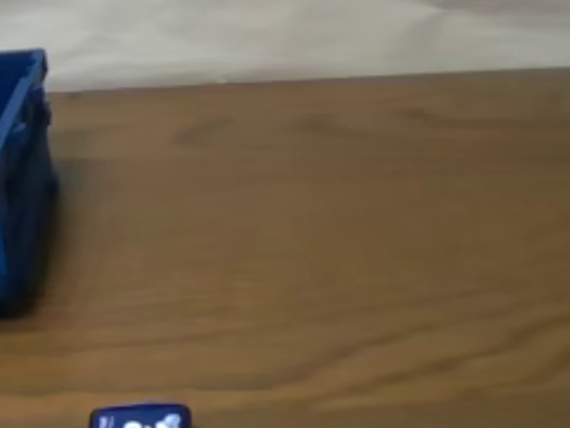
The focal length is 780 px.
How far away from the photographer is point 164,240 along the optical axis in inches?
17.31

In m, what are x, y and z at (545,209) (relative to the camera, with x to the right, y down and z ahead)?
(0.155, -0.003, 0.465)

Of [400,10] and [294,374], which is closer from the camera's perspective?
[294,374]

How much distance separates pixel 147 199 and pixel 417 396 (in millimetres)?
214

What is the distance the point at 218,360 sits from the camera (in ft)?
1.170

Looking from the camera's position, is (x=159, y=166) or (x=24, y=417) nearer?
(x=24, y=417)

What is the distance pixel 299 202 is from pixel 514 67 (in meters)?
0.276

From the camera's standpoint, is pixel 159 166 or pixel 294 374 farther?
pixel 159 166

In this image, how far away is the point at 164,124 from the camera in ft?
1.846

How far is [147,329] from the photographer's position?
37.6 cm

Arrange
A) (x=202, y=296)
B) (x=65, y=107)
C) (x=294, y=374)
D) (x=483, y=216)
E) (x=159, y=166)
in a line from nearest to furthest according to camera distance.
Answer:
(x=294, y=374)
(x=202, y=296)
(x=483, y=216)
(x=159, y=166)
(x=65, y=107)

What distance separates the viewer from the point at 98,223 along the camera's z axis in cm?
45.4

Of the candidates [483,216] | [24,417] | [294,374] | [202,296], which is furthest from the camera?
[483,216]

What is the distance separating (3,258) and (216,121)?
24.5 cm

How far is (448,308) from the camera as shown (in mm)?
389

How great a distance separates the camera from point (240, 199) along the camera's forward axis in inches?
18.65

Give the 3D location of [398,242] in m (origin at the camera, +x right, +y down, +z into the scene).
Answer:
(0.063, 0.015, 0.437)

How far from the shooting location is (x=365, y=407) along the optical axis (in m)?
0.333

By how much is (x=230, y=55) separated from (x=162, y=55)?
2.13 inches

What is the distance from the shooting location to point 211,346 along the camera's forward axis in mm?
366

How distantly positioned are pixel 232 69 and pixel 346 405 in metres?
0.352

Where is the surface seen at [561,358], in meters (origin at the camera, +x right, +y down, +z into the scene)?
(0.126, 0.065, 0.358)

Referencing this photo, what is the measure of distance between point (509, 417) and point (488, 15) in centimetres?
38.4
